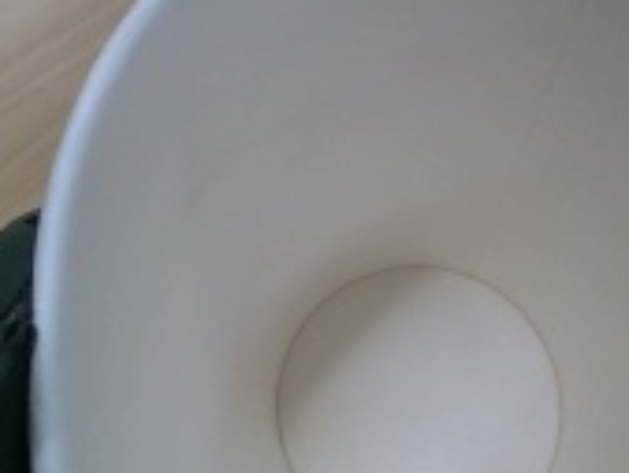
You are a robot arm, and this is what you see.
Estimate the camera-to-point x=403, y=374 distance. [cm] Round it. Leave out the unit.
16
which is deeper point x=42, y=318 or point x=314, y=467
point x=314, y=467
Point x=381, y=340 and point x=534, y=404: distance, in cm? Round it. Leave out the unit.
3
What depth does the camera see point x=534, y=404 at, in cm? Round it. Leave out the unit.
15
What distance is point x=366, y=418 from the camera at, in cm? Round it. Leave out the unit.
16
